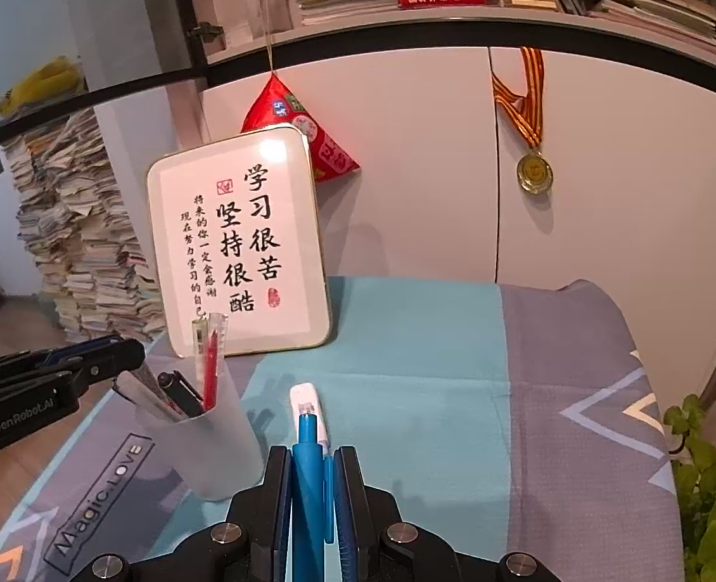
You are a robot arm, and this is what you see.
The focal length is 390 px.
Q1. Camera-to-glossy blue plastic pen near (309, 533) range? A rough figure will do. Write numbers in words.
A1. Ten centimetres

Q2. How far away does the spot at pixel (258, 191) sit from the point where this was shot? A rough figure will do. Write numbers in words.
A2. Forty centimetres

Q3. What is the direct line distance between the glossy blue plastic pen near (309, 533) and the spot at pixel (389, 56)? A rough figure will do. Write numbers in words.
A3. Sixty-two centimetres

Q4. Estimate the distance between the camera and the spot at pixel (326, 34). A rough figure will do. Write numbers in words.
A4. Fifty-five centimetres

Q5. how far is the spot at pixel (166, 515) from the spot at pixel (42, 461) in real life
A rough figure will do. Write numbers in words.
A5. One hundred sixteen centimetres

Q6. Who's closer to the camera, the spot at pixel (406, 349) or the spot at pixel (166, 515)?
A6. The spot at pixel (166, 515)

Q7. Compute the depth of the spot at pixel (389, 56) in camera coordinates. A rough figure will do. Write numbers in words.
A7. Fifty-three centimetres

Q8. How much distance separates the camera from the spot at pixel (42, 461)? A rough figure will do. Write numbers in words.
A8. Eighty-nine centimetres

